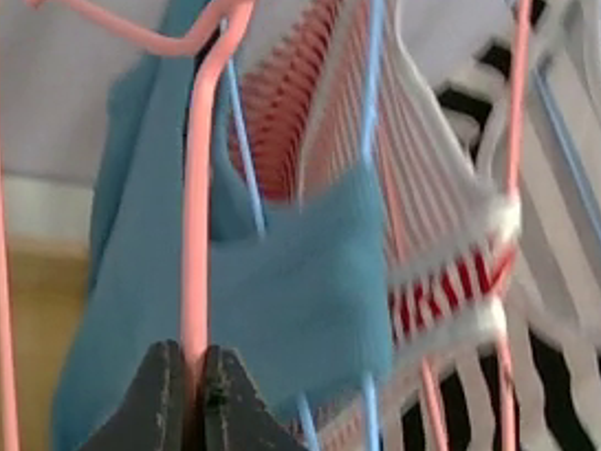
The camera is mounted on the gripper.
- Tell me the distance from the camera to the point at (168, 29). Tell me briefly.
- Maybe 46.9 centimeters.
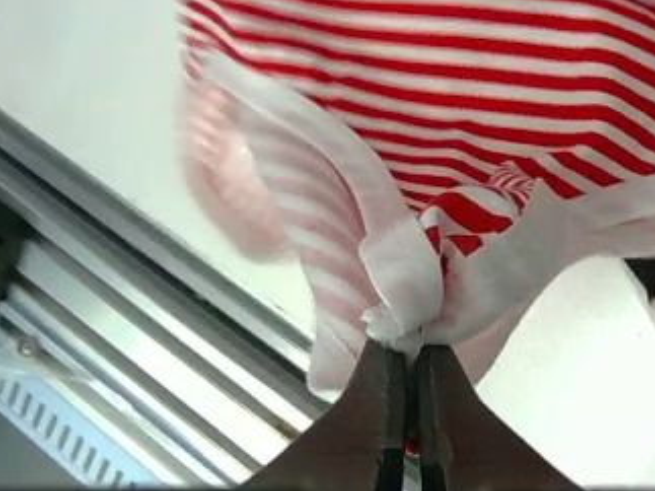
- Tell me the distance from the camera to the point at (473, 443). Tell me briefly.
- Maybe 9.1 centimeters.
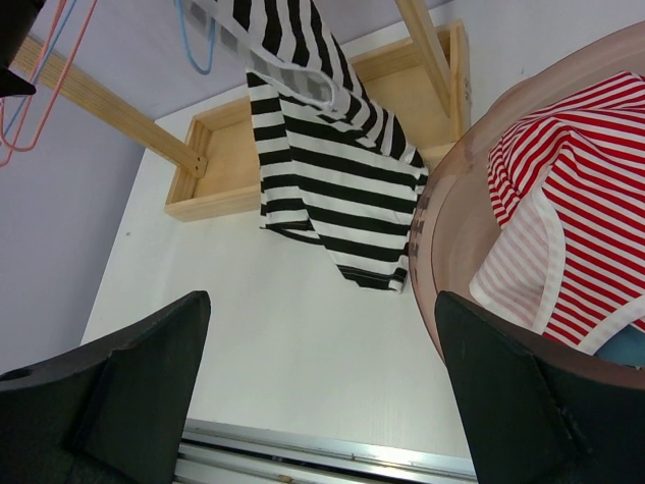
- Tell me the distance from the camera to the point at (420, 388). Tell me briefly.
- Maybe 45.9 centimeters.
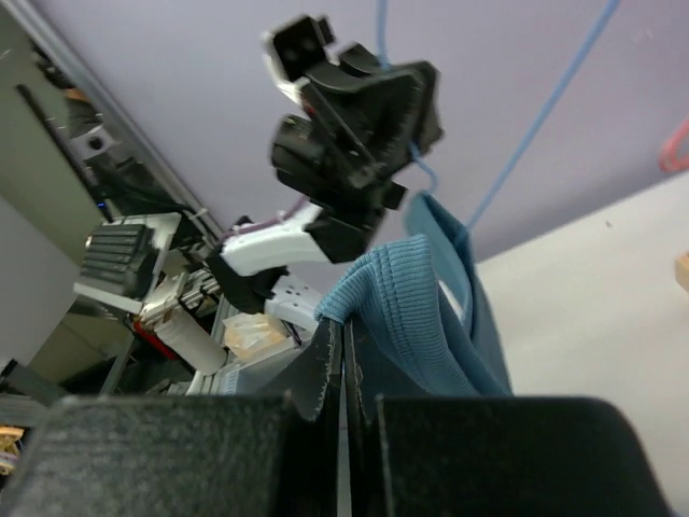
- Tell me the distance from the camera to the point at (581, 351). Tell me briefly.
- Maybe 64.7 centimeters.
